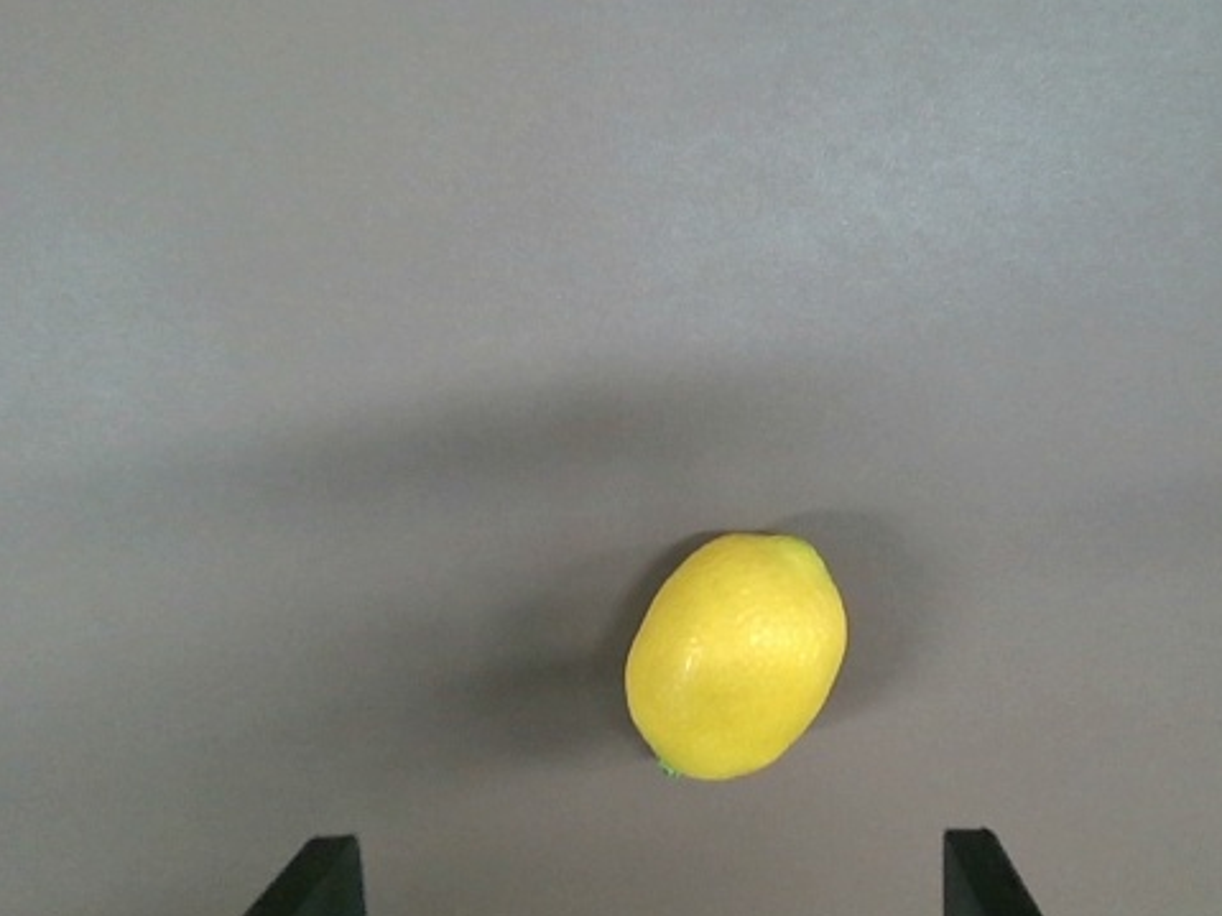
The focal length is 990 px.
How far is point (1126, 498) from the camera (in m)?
0.34
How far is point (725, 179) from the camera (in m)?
0.32
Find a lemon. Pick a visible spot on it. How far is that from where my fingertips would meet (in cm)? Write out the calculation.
Where the fingertips would meet: at (655, 845), depth ≈ 16.4 cm
Lemon: at (733, 662), depth ≈ 29.9 cm
Ahead = object depth - fingertip depth = 29.9 - 16.4 = 13.5 cm
Right of the fingertips ≈ 1.5 cm
Down from the fingertips ≈ -0.7 cm
Total distance = √(ahead² + right² + down²) = √(13.5² + 1.5² + (-0.7)²) = 13.6 cm
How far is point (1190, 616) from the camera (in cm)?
34.9
